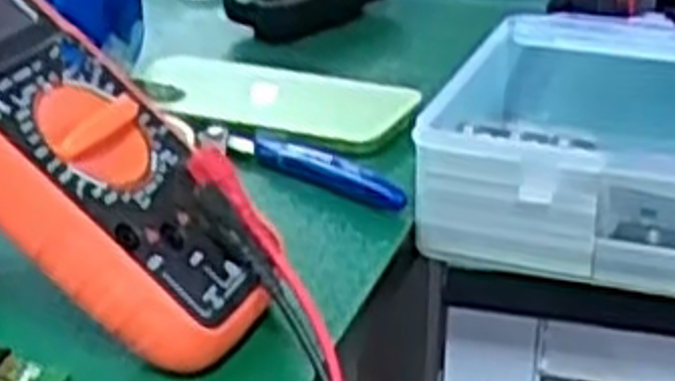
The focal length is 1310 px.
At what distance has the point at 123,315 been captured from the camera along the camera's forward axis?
0.415m

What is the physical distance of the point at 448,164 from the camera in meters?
0.505

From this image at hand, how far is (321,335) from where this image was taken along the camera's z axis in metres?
0.436

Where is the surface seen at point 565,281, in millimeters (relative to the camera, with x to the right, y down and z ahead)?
(89, 35, 510)

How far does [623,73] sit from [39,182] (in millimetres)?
334

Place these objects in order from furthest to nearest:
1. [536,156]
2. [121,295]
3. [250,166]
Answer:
[250,166] > [536,156] > [121,295]

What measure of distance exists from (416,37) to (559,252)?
13.07 inches

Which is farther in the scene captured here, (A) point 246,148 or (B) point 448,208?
(A) point 246,148

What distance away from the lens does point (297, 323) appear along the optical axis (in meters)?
0.439

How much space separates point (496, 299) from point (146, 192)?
0.156m

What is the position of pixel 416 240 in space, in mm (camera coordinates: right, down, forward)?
(32, 20, 532)

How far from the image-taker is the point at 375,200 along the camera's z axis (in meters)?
0.540

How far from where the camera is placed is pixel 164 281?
0.413 meters

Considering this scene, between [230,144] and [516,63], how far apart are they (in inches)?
5.90

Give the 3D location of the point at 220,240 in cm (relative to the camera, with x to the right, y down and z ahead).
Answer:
(-3.9, 1.7, 43.8)

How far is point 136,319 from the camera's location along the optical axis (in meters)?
0.414

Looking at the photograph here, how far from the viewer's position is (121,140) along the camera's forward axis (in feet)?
1.461

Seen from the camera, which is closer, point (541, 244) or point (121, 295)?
point (121, 295)

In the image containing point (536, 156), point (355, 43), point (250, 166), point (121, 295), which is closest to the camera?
point (121, 295)

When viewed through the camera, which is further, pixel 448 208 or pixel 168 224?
pixel 448 208

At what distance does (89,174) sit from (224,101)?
22.8cm

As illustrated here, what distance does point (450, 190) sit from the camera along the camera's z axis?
51.5 cm

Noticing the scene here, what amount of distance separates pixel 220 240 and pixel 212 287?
19mm
